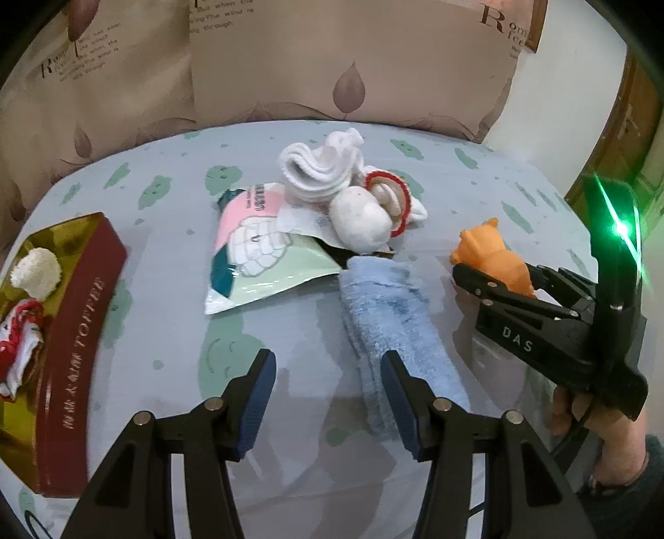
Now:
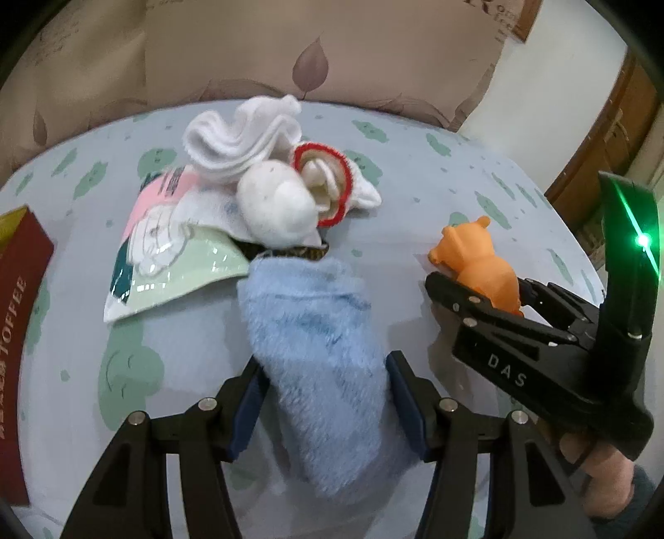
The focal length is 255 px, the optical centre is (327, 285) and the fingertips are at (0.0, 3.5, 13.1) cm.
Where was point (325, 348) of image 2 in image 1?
[402, 323]
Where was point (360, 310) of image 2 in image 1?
[422, 302]
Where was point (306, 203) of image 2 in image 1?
[386, 219]
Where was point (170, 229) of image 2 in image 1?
[272, 237]
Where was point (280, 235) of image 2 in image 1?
[368, 243]
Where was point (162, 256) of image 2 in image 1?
[264, 259]
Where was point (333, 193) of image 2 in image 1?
[396, 210]
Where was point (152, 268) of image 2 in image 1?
[256, 269]
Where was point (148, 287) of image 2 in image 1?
[251, 284]
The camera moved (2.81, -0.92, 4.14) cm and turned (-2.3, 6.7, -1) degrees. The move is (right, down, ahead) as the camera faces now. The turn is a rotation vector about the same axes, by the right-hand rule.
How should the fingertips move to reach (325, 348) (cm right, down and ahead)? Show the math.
In image 1: (402, 323)
Lens distortion: too large to triangulate
Depth ~ 9.9 cm
Right of the camera = (x - centre x) * depth / focal length = (325 - 327) * 9.9 / 255 = -0.1 cm
Down from the camera = (y - centre y) * depth / focal length = (348 - 285) * 9.9 / 255 = 2.4 cm
From the fingertips = (right, down, depth) - fingertips = (-0.1, 2.4, 9.9) - (0.0, 3.5, 13.1) = (-0.1, -1.1, -3.2) cm
Between the fingers? maybe
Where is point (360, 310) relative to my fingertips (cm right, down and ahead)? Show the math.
In image 1: (422, 302)
Lens distortion: too large to triangulate
Depth ~ 11.7 cm
Right of the camera = (x - centre x) * depth / focal length = (360 - 327) * 11.7 / 255 = 1.5 cm
Down from the camera = (y - centre y) * depth / focal length = (310 - 285) * 11.7 / 255 = 1.1 cm
From the fingertips = (right, down, depth) - fingertips = (1.5, 1.1, 11.7) - (0.0, 3.5, 13.1) = (1.5, -2.4, -1.4) cm
Between the fingers? no
